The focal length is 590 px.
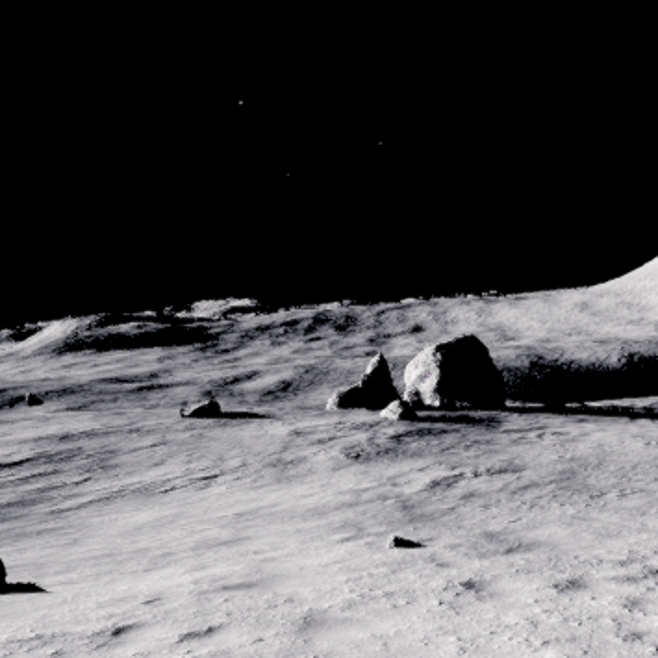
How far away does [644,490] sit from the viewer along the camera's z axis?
50.6ft

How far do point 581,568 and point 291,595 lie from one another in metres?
3.61

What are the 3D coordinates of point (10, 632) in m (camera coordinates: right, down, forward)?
(-3.77, 3.61, 6.61)

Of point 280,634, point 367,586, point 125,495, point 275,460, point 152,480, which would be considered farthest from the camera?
point 275,460

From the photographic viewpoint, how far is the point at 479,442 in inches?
1112

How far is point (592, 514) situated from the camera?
12870mm

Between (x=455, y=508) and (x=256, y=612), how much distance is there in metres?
8.59

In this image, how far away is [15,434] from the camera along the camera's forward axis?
40.2 metres

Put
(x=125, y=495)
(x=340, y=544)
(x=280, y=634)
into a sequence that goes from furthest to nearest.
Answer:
(x=125, y=495)
(x=340, y=544)
(x=280, y=634)

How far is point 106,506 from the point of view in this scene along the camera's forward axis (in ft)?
61.5

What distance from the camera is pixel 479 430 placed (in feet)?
109

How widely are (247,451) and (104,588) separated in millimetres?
19718

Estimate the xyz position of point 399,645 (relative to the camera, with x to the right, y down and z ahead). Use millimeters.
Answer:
(551, 2783, 5483)

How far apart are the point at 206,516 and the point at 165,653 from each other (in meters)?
11.0

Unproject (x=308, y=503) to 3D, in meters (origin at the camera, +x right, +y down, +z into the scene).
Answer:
(-0.74, 4.97, 17.12)

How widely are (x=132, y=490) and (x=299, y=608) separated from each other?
1645 centimetres

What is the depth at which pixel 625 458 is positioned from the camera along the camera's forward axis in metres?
21.2

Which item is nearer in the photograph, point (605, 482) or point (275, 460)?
point (605, 482)

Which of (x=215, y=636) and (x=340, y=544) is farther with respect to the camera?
(x=340, y=544)

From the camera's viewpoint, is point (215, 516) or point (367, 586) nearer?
point (367, 586)

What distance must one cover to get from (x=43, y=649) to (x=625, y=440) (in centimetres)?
2496

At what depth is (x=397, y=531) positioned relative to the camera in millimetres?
12671

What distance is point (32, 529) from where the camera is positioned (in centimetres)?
1567
